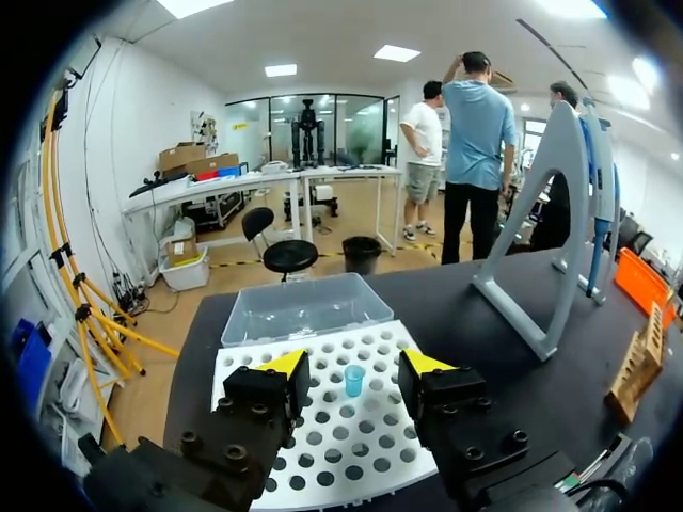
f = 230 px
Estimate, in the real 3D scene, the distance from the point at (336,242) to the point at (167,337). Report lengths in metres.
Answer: 1.72
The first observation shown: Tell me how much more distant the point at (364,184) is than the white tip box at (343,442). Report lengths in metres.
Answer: 4.75
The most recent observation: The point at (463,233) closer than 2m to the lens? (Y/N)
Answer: N
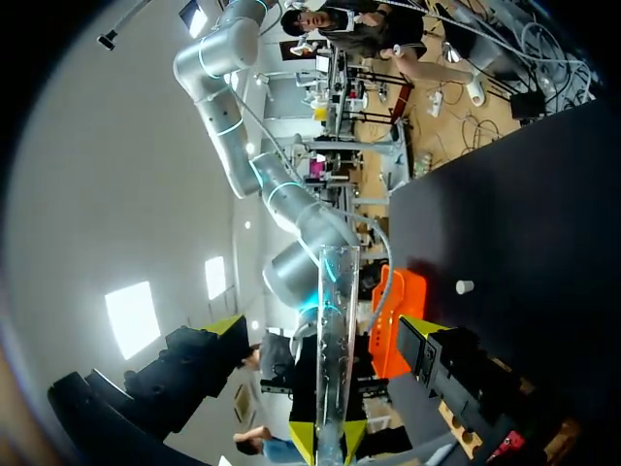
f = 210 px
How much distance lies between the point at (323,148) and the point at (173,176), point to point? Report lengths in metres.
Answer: 1.83
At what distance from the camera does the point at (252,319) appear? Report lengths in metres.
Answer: 4.41
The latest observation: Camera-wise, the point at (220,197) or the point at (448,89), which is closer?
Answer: point at (448,89)
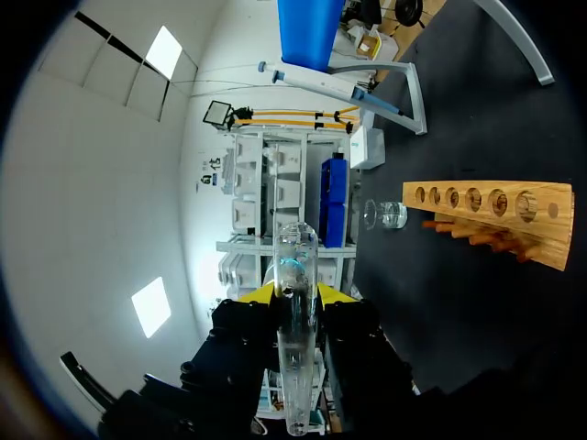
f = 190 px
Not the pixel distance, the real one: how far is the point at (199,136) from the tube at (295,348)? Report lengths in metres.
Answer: 2.77
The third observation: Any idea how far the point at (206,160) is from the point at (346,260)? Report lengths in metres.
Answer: 2.16
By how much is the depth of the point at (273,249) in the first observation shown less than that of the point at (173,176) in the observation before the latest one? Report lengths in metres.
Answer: 0.62
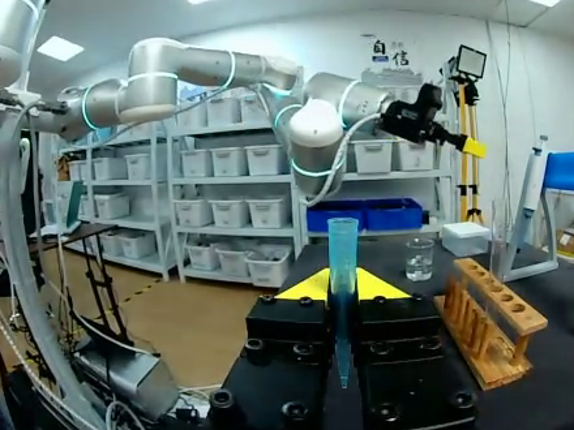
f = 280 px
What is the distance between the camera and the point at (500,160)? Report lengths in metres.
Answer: 2.05
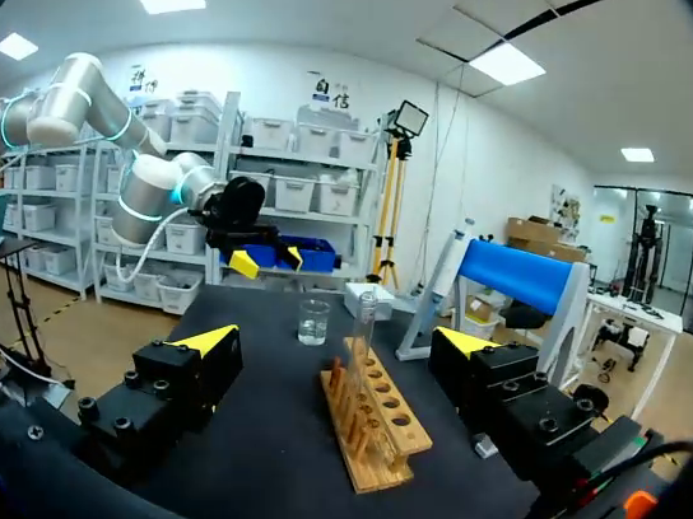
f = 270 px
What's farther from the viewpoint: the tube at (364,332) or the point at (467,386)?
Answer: tube at (364,332)
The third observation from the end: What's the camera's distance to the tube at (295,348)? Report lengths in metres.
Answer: 0.11
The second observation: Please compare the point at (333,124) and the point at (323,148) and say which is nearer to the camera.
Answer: point at (323,148)
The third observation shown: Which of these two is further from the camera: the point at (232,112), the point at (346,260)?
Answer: point at (346,260)
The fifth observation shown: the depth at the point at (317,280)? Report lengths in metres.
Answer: 2.48
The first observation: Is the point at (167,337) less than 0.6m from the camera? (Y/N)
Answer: N
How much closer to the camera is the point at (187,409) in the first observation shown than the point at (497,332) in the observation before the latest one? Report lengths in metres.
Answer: 0.15
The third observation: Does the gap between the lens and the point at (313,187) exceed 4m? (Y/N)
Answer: N
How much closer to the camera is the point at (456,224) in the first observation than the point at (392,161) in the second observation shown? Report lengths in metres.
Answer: 0.82
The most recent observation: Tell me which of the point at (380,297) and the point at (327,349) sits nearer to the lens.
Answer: point at (327,349)
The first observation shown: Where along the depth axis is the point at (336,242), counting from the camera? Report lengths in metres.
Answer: 2.23
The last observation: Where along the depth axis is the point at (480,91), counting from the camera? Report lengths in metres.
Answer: 2.42
